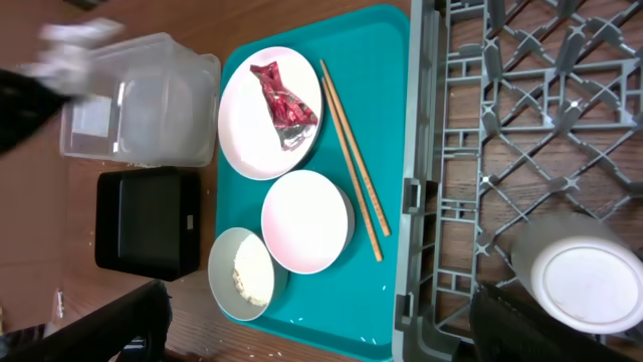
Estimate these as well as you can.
Q1. Estimate how far the small white cup at <581, 284> sits to the left or right of the gripper tips.
A1. 0.153 m to the right

Q2. How much further along its pointing direction must the tool tip go to reach the level of the small white cup at <581, 284>?
A2. 0.076 m

